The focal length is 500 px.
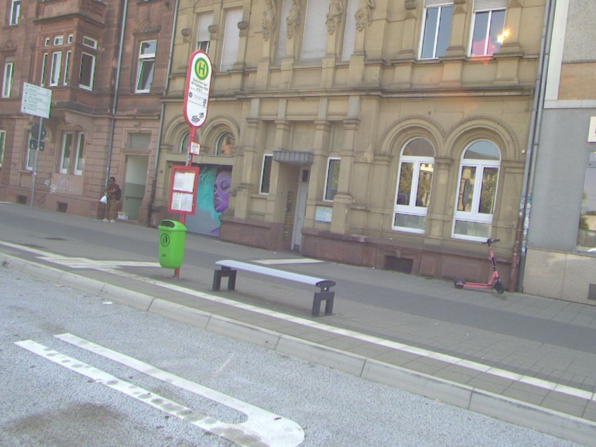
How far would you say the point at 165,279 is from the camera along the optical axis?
805 centimetres

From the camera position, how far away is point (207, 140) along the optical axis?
60.0 feet

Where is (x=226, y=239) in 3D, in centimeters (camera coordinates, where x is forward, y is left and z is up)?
(1687, 233, -51)

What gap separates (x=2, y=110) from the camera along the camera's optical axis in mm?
26922

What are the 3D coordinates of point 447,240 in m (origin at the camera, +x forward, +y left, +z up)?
(13.05, -3.99, -0.45)

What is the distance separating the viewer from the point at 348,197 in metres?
14.1

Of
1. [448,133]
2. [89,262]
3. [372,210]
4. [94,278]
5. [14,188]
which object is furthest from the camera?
[14,188]

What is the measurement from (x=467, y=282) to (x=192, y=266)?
243 inches

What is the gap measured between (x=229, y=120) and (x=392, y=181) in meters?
6.50

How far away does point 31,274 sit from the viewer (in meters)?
7.84

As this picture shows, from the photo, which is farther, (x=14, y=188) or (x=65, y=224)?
(x=14, y=188)

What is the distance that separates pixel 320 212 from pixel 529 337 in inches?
340

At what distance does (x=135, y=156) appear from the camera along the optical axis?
845 inches

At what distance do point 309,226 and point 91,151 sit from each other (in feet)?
38.2

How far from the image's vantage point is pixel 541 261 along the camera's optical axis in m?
11.5

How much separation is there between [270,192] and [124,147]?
321 inches

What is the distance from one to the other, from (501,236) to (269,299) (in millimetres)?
7337

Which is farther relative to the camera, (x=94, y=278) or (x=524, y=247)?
(x=524, y=247)

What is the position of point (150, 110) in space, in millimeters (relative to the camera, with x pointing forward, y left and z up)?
(20063, 5713, 4247)

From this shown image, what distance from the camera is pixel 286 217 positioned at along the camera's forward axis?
1627 cm

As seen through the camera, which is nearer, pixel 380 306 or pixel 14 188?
pixel 380 306

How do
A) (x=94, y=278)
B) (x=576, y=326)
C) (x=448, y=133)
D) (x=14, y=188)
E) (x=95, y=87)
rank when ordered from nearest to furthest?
(x=94, y=278)
(x=576, y=326)
(x=448, y=133)
(x=95, y=87)
(x=14, y=188)

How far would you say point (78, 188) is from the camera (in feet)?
72.8
